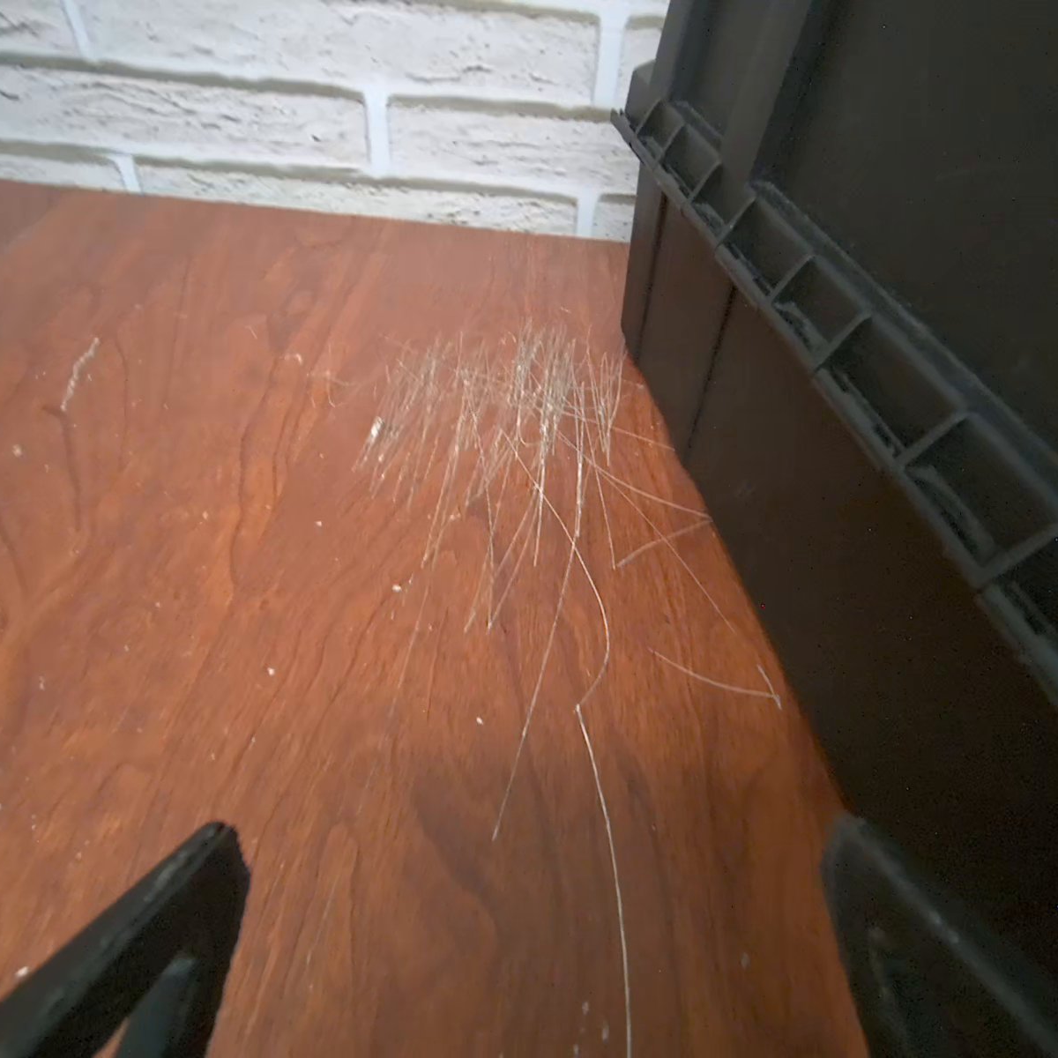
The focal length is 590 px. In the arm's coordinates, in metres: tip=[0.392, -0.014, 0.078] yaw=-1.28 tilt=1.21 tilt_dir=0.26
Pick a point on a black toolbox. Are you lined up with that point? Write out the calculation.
Black toolbox: at (1017, 317)
Going straight down, the gripper lands at: (523, 939)
Gap right in the image: about 0.077 m
Gap up in the image: about 0.065 m
Image right, in the arm's axes = (cos(yaw), sin(yaw)) = (cos(-1.28), sin(-1.28)) = (0.287, -0.958)
Image up, in the arm's axes = (-sin(yaw), cos(yaw)) = (0.958, 0.287)
Move = gap right * image right + gap up * image up = 0.077 * (0.287, -0.958) + 0.065 * (0.958, 0.287) = (0.084, -0.055) m
Target = tip + move = (0.392, -0.014) + (0.084, -0.055) = (0.476, -0.069) m
Distance to move = sqrt(0.084^2 + (-0.055)^2) = 0.100 m
Lined up (within 0.02 m)? 0.100 >= 0.02, so no
